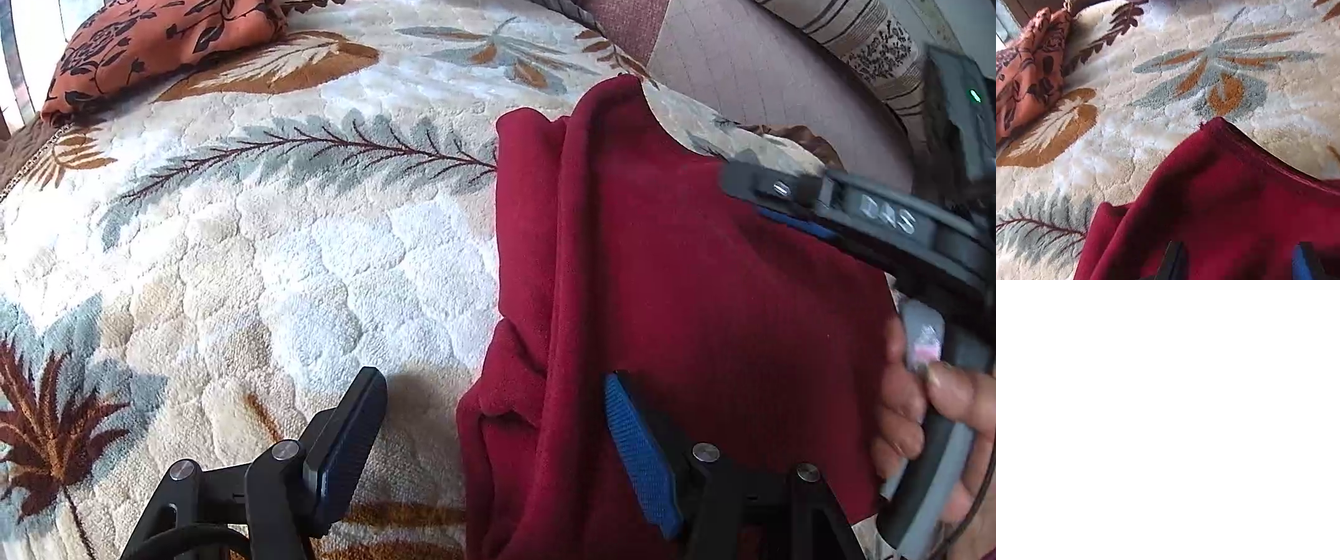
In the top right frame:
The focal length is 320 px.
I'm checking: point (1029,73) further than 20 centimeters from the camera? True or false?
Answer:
true
